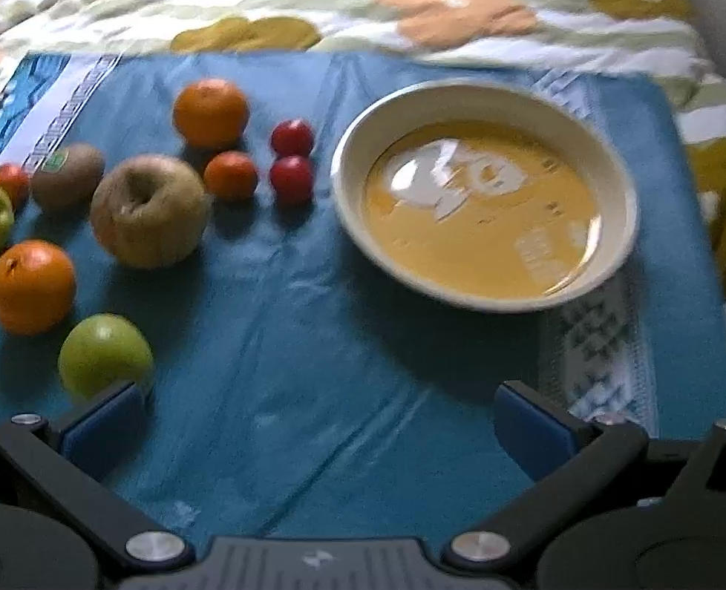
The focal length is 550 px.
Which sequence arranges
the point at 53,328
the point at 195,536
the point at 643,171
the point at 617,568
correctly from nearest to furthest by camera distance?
1. the point at 617,568
2. the point at 195,536
3. the point at 53,328
4. the point at 643,171

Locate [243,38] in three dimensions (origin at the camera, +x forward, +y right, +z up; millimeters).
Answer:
(813, -188, 413)

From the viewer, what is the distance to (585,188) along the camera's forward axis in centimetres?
36.7

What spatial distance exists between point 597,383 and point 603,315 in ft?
0.155

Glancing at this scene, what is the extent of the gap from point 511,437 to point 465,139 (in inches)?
12.27

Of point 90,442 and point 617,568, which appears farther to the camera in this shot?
point 90,442

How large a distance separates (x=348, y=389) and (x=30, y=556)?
250 millimetres

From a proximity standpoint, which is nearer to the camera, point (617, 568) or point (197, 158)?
point (617, 568)

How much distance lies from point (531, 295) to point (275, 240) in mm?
164

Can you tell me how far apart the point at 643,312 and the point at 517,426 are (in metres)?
0.243

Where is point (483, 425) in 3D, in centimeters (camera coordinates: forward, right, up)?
(28.5, 6.5, -7.0)

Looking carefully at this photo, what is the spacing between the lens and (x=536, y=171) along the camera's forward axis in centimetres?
37.7

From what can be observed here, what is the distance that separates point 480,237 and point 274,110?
0.661ft

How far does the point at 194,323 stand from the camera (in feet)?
1.050

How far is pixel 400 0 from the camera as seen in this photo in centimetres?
86.0

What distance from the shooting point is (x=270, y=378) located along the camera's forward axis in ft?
0.984

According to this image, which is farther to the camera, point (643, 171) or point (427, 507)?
point (643, 171)

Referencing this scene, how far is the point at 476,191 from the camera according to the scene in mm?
368

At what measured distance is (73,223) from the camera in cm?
36.5

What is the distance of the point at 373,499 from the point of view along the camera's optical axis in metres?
0.263

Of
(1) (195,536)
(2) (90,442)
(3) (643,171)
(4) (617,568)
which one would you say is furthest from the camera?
(3) (643,171)

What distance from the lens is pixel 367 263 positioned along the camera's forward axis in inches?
13.41

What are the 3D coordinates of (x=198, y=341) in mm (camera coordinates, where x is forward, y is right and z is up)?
(313, -95, -28)
